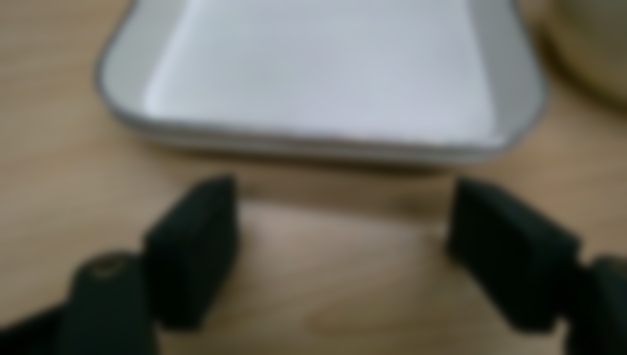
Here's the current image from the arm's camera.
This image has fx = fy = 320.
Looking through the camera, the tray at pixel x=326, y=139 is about nine centimetres away.
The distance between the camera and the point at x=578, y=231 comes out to eleven centimetres.
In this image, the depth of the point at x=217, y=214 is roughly eight centimetres.
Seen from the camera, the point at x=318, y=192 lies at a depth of eleven centimetres.
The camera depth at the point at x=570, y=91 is fourteen centimetres.
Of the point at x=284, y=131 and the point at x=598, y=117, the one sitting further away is the point at x=598, y=117.
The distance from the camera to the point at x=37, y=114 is thirteen centimetres.
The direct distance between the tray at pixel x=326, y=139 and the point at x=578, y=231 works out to nine centimetres.
